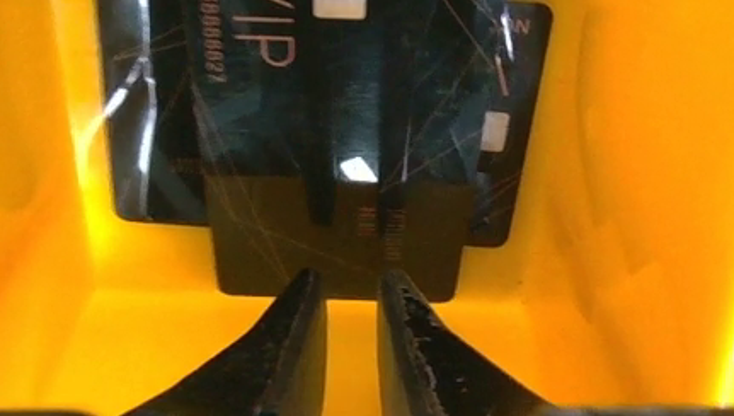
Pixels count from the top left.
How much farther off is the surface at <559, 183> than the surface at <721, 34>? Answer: roughly 2.5 in
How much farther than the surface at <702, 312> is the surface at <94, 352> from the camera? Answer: roughly 2.4 in
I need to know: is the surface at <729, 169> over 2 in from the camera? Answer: yes
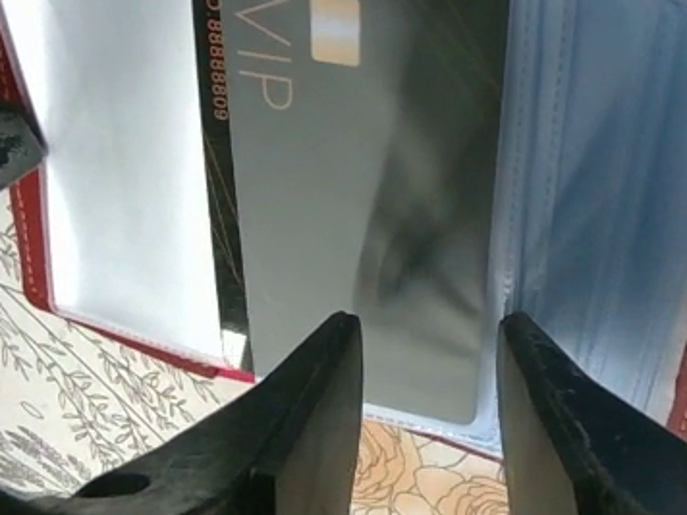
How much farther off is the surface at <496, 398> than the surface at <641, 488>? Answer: roughly 3.4 in
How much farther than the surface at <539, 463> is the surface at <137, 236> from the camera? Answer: roughly 3.6 in
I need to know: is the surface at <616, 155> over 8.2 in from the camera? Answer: no
